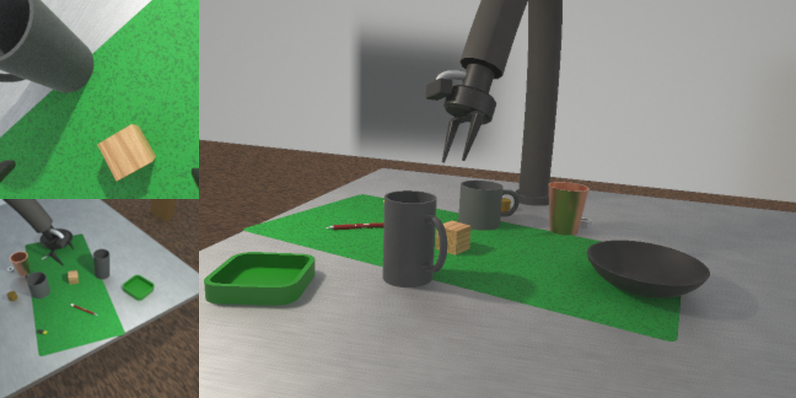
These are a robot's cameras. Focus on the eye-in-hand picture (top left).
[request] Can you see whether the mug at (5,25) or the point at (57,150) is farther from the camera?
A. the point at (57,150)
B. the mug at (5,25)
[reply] A. the point at (57,150)
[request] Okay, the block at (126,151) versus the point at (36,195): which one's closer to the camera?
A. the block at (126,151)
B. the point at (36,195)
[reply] A. the block at (126,151)
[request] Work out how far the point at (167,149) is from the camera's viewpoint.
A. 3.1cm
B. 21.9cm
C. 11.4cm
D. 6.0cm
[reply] B. 21.9cm
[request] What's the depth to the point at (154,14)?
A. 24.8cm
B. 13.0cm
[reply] A. 24.8cm
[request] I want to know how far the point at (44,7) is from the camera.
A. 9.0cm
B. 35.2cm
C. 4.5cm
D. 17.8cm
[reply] D. 17.8cm
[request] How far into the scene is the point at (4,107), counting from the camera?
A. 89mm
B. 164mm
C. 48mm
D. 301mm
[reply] D. 301mm
